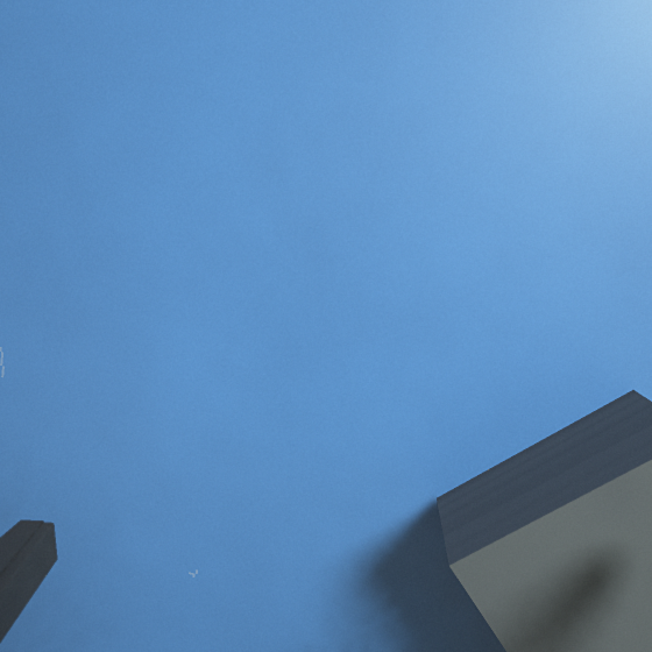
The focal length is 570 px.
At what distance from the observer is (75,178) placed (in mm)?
143

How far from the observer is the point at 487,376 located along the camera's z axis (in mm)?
141

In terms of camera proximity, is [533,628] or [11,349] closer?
[533,628]

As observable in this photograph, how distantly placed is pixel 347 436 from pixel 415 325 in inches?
1.33

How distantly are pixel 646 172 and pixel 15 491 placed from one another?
18.2 centimetres

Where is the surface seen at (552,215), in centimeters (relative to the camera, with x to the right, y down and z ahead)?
(5.3, -2.6, 13.3)

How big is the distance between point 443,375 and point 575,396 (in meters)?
0.033

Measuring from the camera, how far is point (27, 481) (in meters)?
0.159

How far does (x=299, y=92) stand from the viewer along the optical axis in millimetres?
134

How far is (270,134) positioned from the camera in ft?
0.448

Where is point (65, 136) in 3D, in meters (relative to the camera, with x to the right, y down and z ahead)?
(-0.065, -0.047, 0.142)

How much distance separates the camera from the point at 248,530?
155 mm

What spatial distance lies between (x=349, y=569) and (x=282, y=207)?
9.7 centimetres

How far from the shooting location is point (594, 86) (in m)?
0.128

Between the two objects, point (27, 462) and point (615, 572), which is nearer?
point (615, 572)

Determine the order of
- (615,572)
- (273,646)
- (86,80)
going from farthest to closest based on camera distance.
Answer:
(273,646), (86,80), (615,572)

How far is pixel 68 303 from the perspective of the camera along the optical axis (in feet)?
0.489
